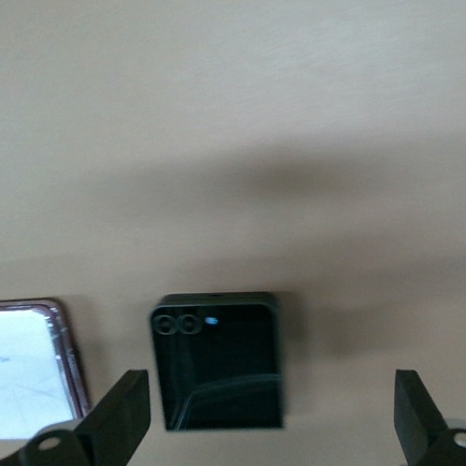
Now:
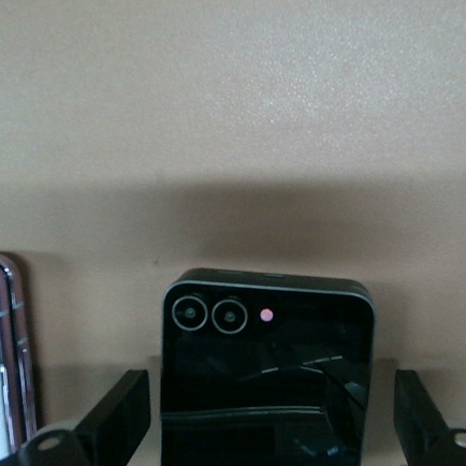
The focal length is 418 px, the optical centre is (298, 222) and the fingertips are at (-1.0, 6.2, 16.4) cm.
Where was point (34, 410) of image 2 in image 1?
[83, 390]
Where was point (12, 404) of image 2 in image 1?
[70, 387]
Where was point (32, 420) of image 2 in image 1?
[83, 396]
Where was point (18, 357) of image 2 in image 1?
[68, 360]
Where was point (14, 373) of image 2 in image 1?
[67, 369]
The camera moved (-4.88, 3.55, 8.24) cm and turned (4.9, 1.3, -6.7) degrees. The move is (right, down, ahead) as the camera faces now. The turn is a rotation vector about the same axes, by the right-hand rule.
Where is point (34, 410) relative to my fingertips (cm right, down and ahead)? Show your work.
Same point in image 1: (83, 390)
Lens distortion: small
Corrected for the turn = (83, 390) rotated by (-4.9, -1.3, 6.7) degrees = (41, 407)
Parallax in x = 41 - 34 = 7 px, too small to triangulate
Estimated depth ≈ 15.7 cm
Right of the camera ≈ -10.0 cm
Down from the camera ≈ 7.2 cm
From the fingertips = (right, down, depth) - fingertips = (-10.0, 7.2, 15.7) - (-1.0, 6.2, 16.4) = (-9.0, 1.0, -0.7) cm
Between the fingers? no
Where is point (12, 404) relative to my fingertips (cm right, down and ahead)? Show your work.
Same point in image 1: (70, 387)
Lens distortion: small, but the parallax is too slight for a reliable depth
Estimated depth ≈ 14.5 cm
Right of the camera ≈ -10.1 cm
Down from the camera ≈ 6.4 cm
From the fingertips = (right, down, depth) - fingertips = (-10.1, 6.4, 14.5) - (-1.0, 6.2, 16.4) = (-9.1, 0.2, -1.9) cm
Between the fingers? no
